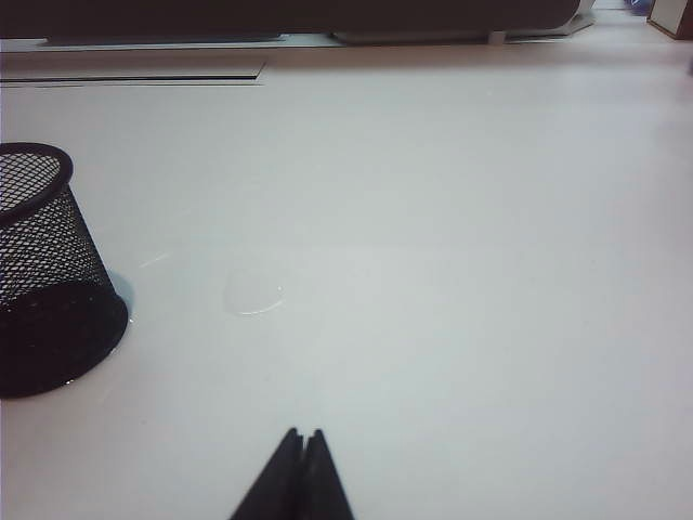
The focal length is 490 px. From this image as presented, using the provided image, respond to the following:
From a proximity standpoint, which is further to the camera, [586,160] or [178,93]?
[178,93]

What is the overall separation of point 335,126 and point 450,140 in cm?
12.0

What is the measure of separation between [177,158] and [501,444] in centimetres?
37.3

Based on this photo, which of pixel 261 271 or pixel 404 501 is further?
pixel 261 271

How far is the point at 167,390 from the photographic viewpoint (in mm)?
252

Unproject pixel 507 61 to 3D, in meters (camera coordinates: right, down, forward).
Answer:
(0.207, -0.265, 0.664)

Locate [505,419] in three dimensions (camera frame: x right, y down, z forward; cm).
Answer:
(7.2, 7.6, 23.3)

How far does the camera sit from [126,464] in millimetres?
220

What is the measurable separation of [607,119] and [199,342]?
1.495 ft

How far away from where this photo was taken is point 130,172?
43.7 cm

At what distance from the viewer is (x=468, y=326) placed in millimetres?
281

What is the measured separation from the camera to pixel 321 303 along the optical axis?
29.8 cm

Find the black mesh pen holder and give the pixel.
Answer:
[48,276]

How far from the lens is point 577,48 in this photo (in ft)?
2.307

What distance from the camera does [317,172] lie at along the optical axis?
1.413ft

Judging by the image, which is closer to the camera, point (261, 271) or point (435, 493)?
point (435, 493)

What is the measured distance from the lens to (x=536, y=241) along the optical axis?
34.4 cm

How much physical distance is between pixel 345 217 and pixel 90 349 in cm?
19.1
